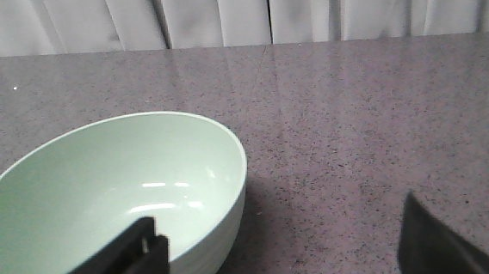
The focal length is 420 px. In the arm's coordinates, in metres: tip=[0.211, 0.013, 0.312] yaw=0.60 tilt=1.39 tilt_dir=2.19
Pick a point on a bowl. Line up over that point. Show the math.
Bowl: at (170, 167)
Where the gripper would land: below the image
Offset right in the image ≈ -0.123 m
Offset up in the image ≈ 0.252 m
Image right, in the arm's axes = (cos(yaw), sin(yaw)) = (cos(0.60), sin(0.60)) = (0.825, 0.565)
Image up, in the arm's axes = (-sin(yaw), cos(yaw)) = (-0.565, 0.825)
Move = offset right × image right + offset up × image up = -0.123 × (0.825, 0.565) + 0.252 × (-0.565, 0.825) = (-0.244, 0.138) m
Target = tip + move = (0.211, 0.013) + (-0.244, 0.138) = (-0.033, 0.151) m
Length of the move = √((-0.244)² + 0.138²) = 0.280 m
Lined up before moving (within 0.02 m)? 0.280 ≥ 0.02, so no
